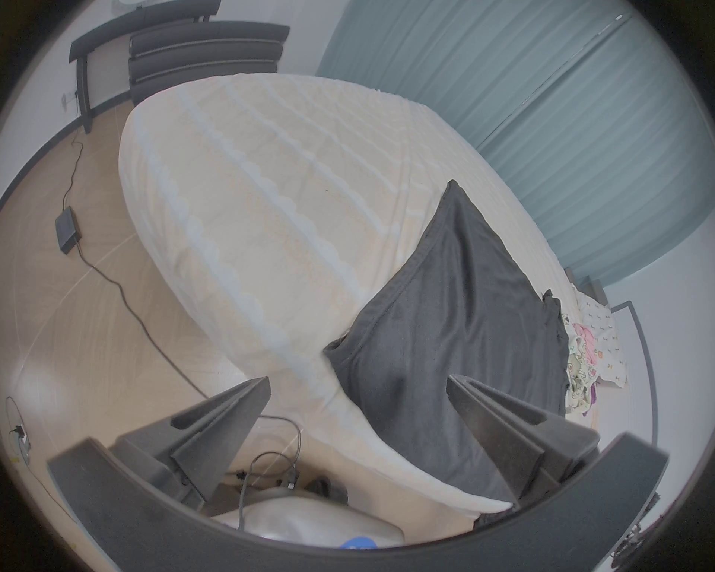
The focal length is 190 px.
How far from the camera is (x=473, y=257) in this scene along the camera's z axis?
0.856ft

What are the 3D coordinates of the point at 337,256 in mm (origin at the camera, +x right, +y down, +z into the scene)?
(-17, -26, 168)

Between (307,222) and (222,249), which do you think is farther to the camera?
(307,222)

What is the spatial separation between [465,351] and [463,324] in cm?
3.0

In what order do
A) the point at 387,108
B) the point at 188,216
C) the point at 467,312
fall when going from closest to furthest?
the point at 188,216 < the point at 467,312 < the point at 387,108

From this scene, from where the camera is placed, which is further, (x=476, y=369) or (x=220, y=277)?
(x=476, y=369)

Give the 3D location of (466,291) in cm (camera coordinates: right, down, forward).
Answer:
(13.6, 0.8, 22.1)

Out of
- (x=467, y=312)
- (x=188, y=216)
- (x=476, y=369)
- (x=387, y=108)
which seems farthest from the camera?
(x=387, y=108)

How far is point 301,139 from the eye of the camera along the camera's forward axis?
214 mm

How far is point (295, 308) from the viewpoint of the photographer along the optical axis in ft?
0.456

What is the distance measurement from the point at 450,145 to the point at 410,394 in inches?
32.64

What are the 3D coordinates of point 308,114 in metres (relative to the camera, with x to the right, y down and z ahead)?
(-0.082, -0.287, 0.252)

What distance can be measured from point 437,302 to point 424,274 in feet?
0.105

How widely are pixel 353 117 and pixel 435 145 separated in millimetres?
303

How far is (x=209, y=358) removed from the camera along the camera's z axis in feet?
1.298

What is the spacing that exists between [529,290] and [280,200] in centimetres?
50.6

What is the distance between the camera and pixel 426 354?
0.519 ft

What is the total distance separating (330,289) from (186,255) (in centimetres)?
12.9

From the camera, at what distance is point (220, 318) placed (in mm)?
137

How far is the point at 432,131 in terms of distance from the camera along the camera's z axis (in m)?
0.564

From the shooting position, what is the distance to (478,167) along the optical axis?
66.2 cm

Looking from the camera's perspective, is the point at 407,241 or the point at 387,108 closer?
the point at 407,241

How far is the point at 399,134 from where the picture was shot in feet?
1.209
